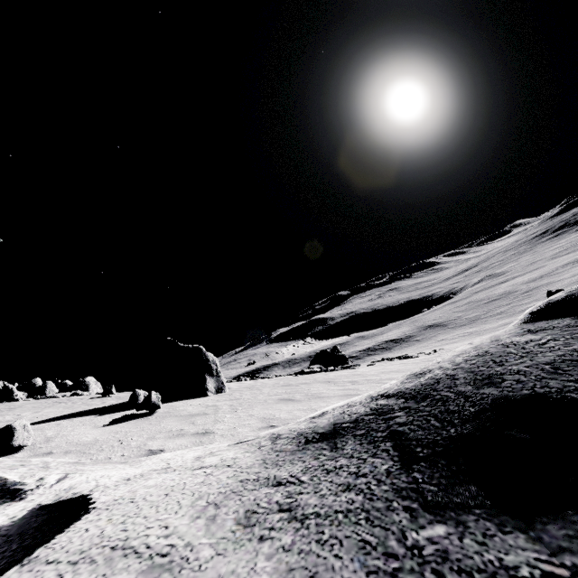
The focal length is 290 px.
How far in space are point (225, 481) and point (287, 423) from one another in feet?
13.1

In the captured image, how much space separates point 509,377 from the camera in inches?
94.0

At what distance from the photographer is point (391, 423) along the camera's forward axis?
2461 mm

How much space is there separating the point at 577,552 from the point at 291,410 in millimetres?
6215

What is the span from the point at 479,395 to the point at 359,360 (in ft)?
193

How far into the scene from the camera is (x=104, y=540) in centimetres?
164

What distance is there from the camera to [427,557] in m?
1.37

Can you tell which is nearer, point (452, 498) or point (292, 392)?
point (452, 498)

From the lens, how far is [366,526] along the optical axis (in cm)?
159

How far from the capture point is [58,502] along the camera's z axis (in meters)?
2.23

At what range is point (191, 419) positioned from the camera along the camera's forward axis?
7453 millimetres

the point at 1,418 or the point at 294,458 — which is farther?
the point at 1,418

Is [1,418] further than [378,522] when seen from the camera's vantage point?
Yes

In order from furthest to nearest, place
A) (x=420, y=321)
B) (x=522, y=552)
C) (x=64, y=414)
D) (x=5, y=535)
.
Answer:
1. (x=420, y=321)
2. (x=64, y=414)
3. (x=5, y=535)
4. (x=522, y=552)

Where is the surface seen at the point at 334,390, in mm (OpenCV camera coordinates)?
(1476, 3288, 9352)

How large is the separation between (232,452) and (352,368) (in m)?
16.7

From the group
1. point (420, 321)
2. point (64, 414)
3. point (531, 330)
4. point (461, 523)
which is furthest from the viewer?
point (420, 321)

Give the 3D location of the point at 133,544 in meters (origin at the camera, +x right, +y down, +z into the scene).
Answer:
(-0.87, 1.42, 1.61)

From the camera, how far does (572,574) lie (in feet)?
3.88

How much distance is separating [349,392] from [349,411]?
6.18 metres

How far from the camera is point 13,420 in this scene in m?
9.49

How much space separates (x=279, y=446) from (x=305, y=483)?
655mm

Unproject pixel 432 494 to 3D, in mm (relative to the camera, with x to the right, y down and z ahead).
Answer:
(839, 1205, 1694)
